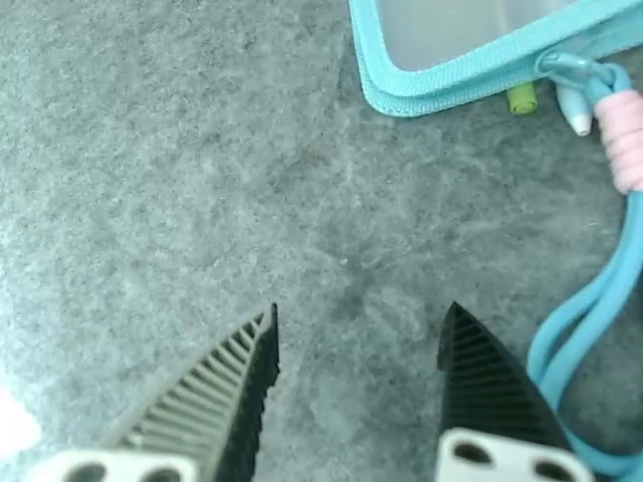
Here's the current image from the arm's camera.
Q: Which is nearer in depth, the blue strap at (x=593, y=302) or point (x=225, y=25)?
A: The blue strap at (x=593, y=302)
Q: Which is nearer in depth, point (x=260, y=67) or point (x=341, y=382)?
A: Point (x=341, y=382)
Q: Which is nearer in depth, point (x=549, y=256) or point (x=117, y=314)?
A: Point (x=549, y=256)
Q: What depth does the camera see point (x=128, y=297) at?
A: 19.2 centimeters
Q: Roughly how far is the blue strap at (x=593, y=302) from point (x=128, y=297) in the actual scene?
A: 17.2 centimeters
